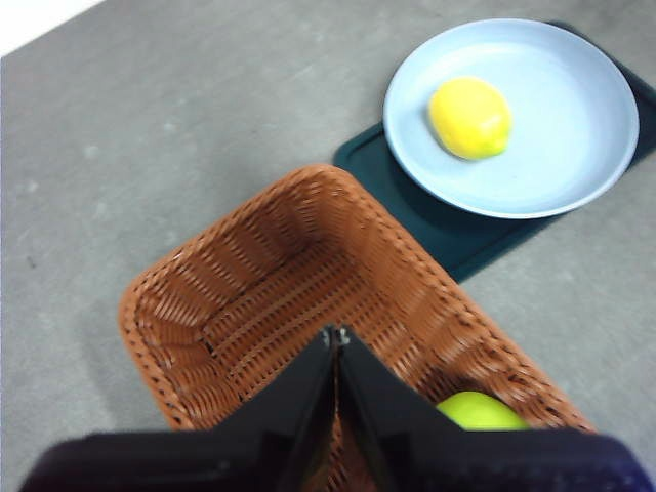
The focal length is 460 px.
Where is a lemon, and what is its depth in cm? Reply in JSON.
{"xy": [470, 118], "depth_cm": 37.7}
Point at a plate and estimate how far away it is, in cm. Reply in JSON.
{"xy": [574, 133], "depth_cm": 40.9}
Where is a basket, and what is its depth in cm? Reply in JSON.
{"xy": [257, 297], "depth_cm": 38.0}
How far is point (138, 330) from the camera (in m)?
0.326
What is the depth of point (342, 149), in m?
0.437
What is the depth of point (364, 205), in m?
0.342
